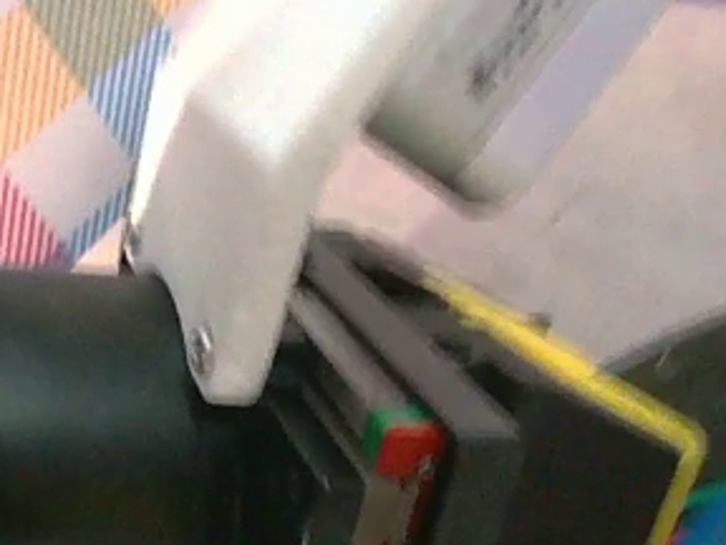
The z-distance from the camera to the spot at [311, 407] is 5 inches.
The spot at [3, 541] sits 4 inches from the camera.
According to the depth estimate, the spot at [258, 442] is 5 inches from the camera.
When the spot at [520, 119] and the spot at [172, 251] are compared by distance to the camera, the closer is the spot at [520, 119].
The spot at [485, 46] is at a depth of 4 inches.
